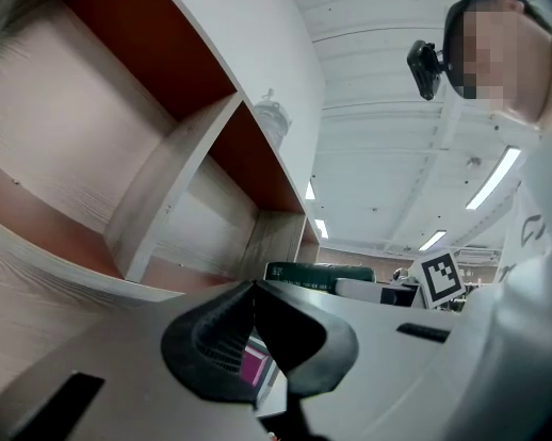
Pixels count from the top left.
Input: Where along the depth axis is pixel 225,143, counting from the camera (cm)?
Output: The z-distance from the camera to pixel 225,143 is 22.8 centimetres.
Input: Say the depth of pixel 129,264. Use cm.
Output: From where the picture was taken, pixel 129,264 is about 7.9 centimetres away.
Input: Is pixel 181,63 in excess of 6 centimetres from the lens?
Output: yes
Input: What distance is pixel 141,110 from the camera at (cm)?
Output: Measured from the camera, pixel 141,110 is 14.6 centimetres away.
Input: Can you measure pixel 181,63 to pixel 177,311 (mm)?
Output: The direct distance between pixel 181,63 and pixel 177,311 works out to 229 millimetres.
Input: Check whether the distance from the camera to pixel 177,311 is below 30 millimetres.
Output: no
